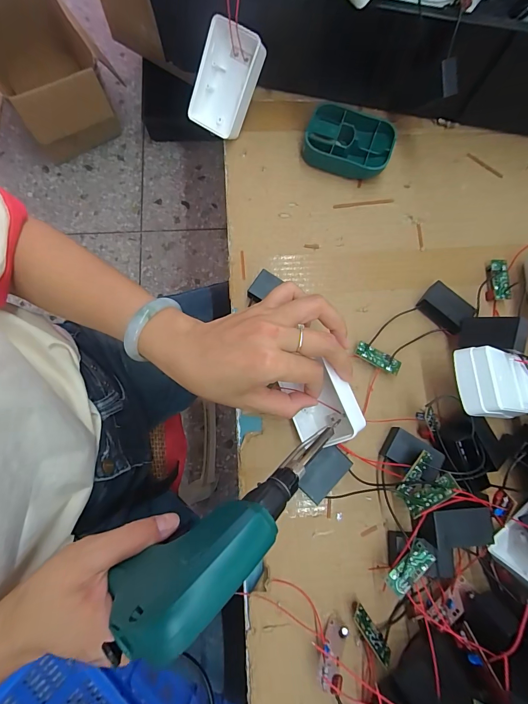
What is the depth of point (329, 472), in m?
0.282
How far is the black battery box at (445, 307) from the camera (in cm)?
33.0
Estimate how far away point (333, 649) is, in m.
0.251
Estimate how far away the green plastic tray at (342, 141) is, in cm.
36.4
